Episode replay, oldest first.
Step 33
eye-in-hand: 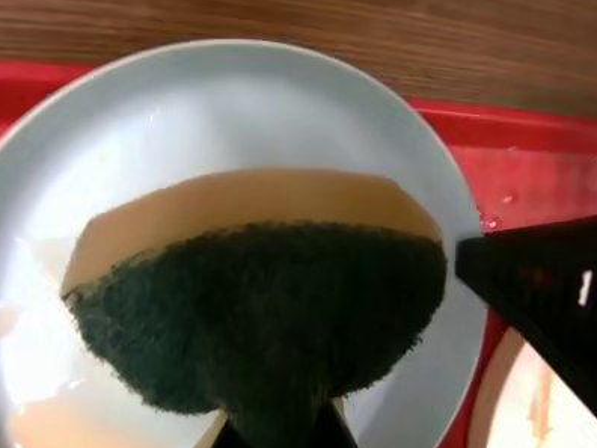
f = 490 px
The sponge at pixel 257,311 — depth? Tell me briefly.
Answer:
Its depth is about 66 mm.
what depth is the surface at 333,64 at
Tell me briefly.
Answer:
Its depth is about 152 mm.
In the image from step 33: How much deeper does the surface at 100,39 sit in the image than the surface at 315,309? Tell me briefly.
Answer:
91 mm more distance.
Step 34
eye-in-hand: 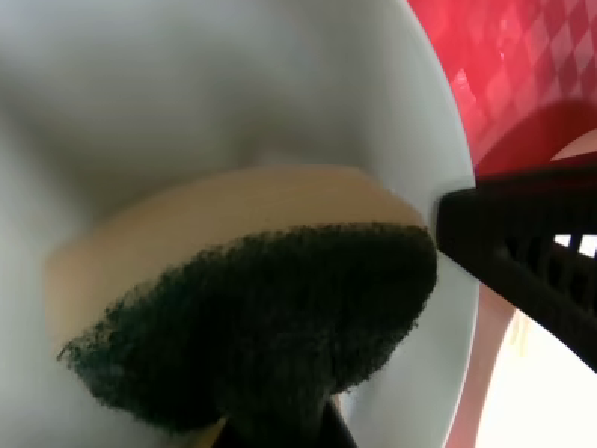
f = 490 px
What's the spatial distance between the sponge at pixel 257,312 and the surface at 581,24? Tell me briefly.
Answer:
They're about 166 mm apart.
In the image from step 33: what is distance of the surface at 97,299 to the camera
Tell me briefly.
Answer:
Around 63 mm.
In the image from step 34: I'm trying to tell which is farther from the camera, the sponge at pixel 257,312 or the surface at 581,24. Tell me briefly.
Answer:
The surface at 581,24 is more distant.
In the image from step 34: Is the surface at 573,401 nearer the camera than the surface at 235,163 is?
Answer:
No.
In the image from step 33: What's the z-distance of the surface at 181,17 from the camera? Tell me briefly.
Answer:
169 mm or so.
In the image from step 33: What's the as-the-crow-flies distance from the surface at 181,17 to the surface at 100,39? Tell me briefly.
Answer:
Somewhere around 28 mm.
